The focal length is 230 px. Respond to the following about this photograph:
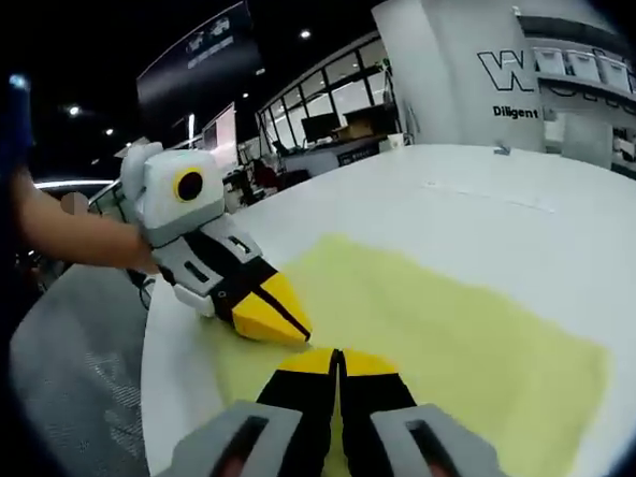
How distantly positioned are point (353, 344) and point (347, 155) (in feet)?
7.671

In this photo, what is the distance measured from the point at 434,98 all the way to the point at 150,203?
8.860 ft

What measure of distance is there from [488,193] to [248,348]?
0.442 metres

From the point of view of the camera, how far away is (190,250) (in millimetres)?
161

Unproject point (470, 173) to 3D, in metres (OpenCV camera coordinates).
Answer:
(0.367, -0.163, 0.448)

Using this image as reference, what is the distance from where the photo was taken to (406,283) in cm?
20.4

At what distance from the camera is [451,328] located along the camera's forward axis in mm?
143

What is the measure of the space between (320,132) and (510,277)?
3.008 meters

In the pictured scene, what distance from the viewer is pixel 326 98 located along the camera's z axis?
413.5 cm

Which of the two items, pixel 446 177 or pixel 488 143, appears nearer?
pixel 446 177

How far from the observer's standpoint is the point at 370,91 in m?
3.268

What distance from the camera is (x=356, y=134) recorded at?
224.8 centimetres

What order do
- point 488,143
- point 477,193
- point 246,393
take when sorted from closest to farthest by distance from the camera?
1. point 246,393
2. point 477,193
3. point 488,143

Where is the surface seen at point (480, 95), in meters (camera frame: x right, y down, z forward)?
(1.712, -1.576, 1.601)

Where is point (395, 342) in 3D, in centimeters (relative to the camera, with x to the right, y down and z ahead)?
(5.8, 7.7, 15.0)

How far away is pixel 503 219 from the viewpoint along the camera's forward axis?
0.797 ft

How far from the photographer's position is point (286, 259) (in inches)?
12.60

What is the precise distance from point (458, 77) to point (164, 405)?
301.5cm

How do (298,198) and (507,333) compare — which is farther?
(298,198)

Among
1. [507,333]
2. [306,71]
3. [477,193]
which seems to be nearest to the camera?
[507,333]

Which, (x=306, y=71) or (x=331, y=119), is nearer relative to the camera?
(x=331, y=119)

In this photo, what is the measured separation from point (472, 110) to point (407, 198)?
245.7cm

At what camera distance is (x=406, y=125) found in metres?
2.210
